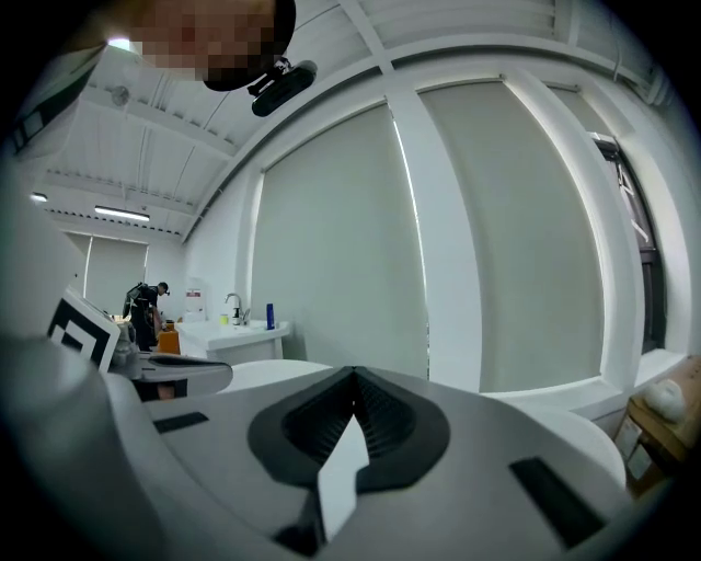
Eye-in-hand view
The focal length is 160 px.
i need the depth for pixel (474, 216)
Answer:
26.6 inches
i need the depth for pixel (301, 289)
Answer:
46.2 inches
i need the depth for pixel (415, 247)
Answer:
32.5 inches
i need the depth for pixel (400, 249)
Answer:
33.9 inches
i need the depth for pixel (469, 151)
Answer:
26.5 inches
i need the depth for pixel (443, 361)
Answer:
22.7 inches
